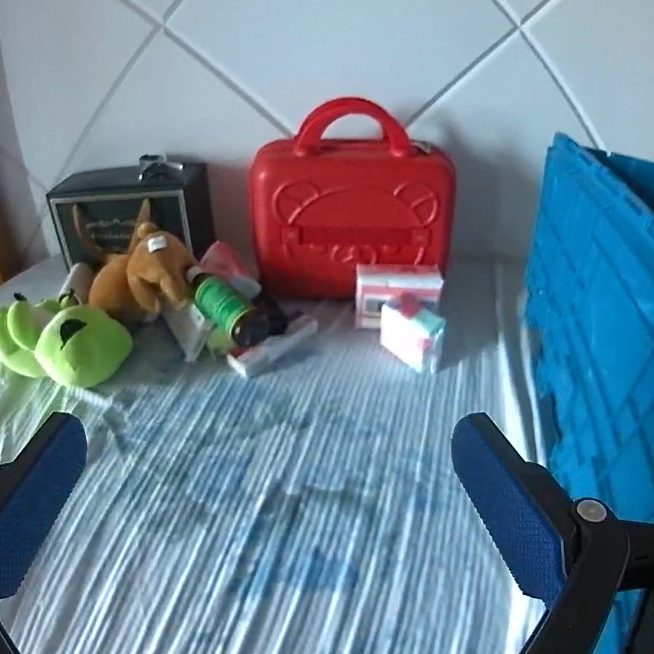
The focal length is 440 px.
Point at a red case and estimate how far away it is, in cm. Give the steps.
Position in the image: (333, 205)
Edges: (251, 197), (453, 197)
Span in pixels = 453 − 251 = 202 px
Actual span ≈ 26.4 cm
Distance from the camera = focal length × actual span / span in pixels = 440 × 26.4 / 202 = 57.5 cm
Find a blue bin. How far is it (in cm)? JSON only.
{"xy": [636, 354], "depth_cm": 20.4}
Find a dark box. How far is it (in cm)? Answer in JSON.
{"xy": [108, 198], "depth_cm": 65.4}
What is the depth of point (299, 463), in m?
0.422
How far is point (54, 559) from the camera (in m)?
0.325
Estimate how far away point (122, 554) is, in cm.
33.7
